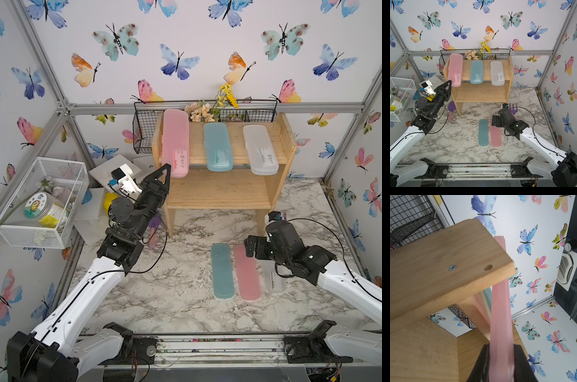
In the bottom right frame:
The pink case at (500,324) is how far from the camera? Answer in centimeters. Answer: Roughly 8.5 cm from the viewpoint.
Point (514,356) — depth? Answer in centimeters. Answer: 7.4 cm.
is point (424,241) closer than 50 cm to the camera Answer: yes
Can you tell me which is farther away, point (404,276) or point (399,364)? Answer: Point (399,364) is further.
